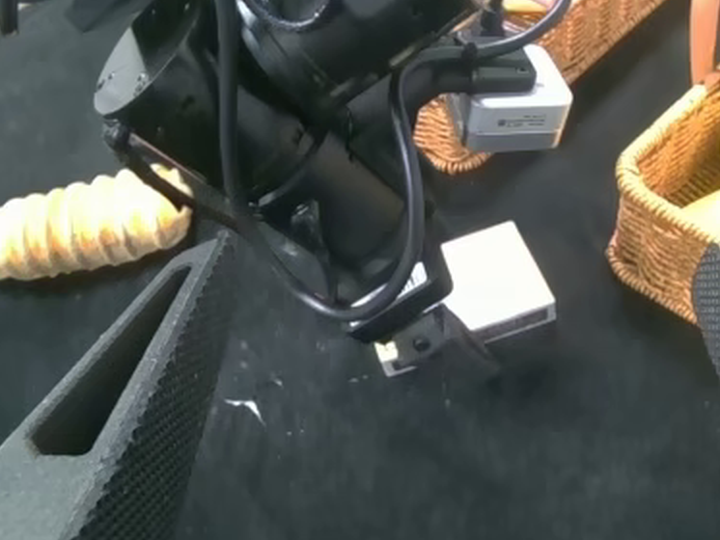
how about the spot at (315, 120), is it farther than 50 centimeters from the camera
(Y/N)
N
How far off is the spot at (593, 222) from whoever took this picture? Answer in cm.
about 36.2 centimeters
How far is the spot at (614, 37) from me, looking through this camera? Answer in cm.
about 44.1 centimeters
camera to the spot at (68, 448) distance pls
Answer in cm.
about 8.6 centimeters
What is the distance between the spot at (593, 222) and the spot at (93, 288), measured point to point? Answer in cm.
about 32.4 centimeters
